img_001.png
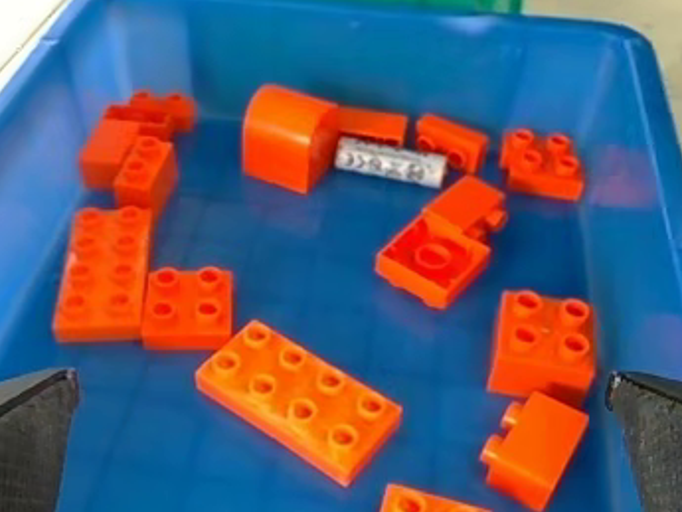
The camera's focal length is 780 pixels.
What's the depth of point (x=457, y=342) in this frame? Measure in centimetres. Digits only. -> 26.5
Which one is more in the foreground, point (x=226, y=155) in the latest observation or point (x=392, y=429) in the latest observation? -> point (x=392, y=429) in the latest observation
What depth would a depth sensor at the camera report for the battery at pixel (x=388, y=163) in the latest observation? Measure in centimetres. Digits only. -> 32.2
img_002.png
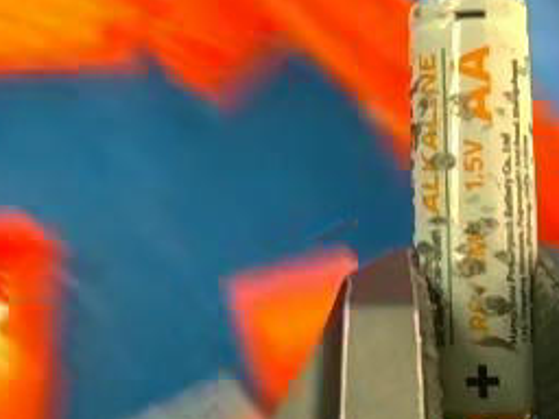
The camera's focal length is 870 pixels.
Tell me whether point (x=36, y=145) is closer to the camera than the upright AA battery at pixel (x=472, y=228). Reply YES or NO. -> NO.
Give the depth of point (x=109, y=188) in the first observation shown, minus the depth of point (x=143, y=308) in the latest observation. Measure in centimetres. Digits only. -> 11.0
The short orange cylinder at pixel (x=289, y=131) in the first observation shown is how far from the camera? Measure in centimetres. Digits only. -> 30.8
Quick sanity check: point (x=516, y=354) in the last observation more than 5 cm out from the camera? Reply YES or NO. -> YES.
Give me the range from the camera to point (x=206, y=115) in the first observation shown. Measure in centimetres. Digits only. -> 35.6
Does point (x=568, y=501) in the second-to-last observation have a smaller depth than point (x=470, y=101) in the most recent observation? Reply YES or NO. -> NO.
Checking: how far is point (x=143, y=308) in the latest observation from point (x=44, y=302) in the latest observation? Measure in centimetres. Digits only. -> 2.2
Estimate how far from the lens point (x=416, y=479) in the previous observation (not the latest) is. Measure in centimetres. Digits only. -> 22.5
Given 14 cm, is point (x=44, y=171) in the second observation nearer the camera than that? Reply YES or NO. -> NO.
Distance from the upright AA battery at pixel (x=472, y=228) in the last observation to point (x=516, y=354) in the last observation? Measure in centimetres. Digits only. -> 1.5
